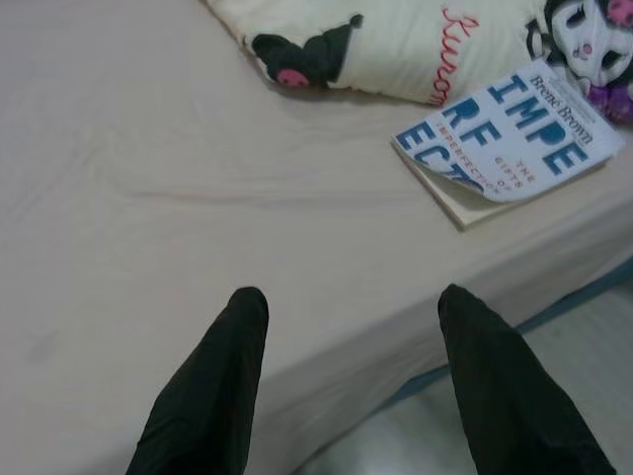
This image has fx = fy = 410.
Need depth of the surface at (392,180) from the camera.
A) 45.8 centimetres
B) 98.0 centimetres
A)

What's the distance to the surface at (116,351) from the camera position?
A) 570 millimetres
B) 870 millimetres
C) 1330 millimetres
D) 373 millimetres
D)

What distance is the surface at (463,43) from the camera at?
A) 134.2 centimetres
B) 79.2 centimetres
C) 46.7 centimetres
C)

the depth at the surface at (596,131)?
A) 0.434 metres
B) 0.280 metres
A)

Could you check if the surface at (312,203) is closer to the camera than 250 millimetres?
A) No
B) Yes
A)

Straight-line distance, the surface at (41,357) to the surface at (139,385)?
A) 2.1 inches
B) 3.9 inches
B)

